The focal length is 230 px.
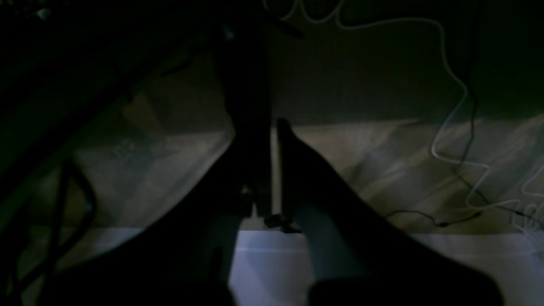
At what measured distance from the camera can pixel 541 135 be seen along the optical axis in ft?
2.258

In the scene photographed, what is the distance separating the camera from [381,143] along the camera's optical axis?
29.89 inches

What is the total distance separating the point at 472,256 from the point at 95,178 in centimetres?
175.2

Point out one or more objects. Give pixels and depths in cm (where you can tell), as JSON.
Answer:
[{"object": "thin white cable", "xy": [460, 82]}, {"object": "brownish-beige floor", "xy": [382, 161], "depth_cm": 81.0}]

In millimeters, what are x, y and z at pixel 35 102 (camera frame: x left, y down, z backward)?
(125, -27, -121)

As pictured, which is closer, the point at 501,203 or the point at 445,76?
the point at 445,76

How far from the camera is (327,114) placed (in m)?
0.697

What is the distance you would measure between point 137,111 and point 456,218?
4.361ft

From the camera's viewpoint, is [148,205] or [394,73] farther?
[148,205]

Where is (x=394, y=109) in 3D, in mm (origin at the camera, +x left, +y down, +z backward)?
(-351, -126, -668)

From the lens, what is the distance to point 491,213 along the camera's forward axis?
978 mm

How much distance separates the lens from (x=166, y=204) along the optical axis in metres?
1.084

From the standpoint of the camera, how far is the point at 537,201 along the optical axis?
90.8 cm

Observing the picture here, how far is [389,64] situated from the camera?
58.5 cm

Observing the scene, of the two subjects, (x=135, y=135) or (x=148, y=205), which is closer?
(x=135, y=135)

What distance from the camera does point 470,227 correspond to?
41.63 inches

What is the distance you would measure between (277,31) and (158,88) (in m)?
0.375

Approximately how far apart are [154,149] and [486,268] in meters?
1.544
